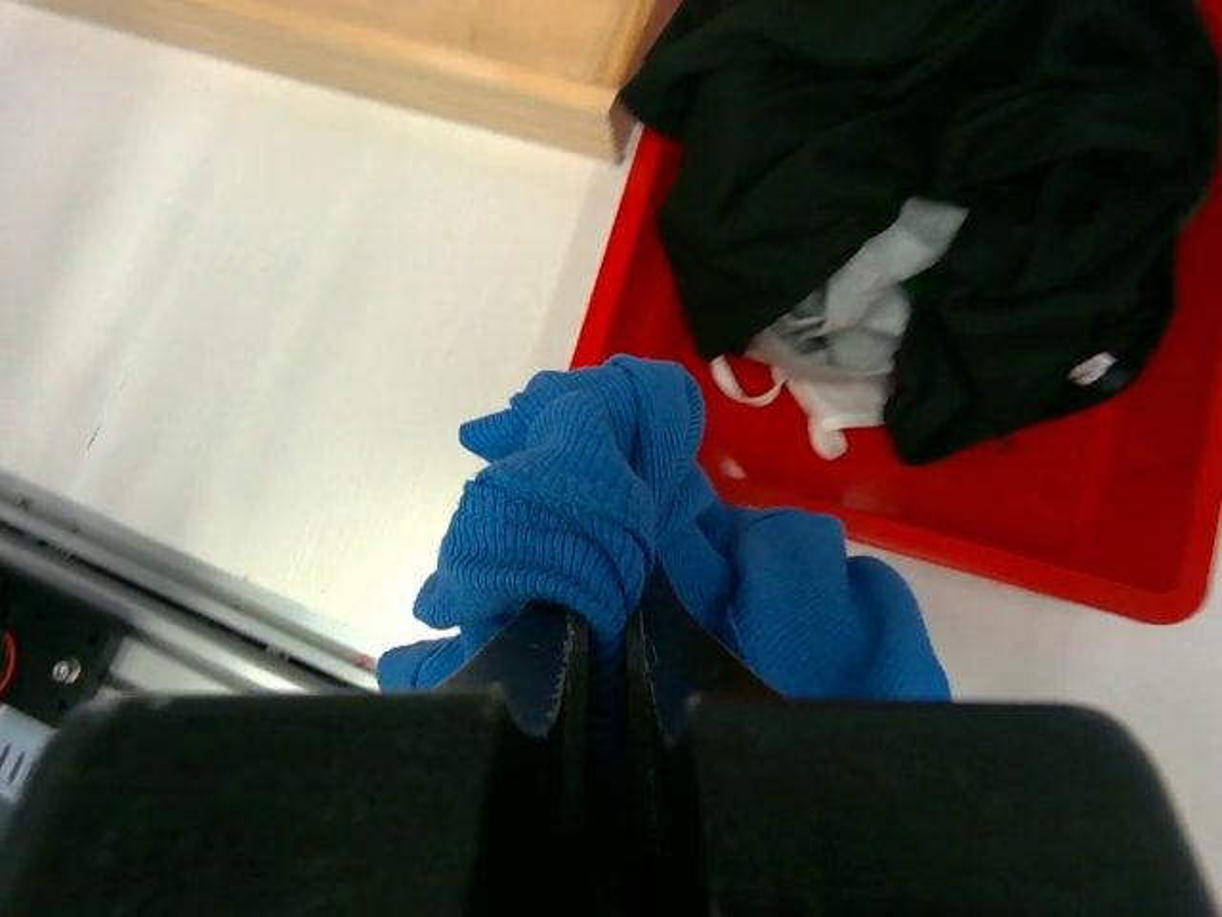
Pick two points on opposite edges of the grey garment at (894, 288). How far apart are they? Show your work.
Actual size ~ 10.6 cm
Endpoints: (797, 377), (956, 234)
Apparent size = sqrt((956 - 797)**2 + (377 - 234)**2) = 214 px
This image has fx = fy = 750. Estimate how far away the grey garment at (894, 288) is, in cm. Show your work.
Depth = focal length * actual size / apparent size = 750 * 10.6 / 214 = 37.1 cm
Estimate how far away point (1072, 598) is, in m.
0.319
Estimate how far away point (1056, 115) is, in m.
0.294
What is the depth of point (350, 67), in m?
0.459
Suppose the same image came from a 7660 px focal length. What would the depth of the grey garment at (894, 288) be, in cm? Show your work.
Depth = focal length * actual size / apparent size = 7660 * 10.6 / 214 = 379.4 cm
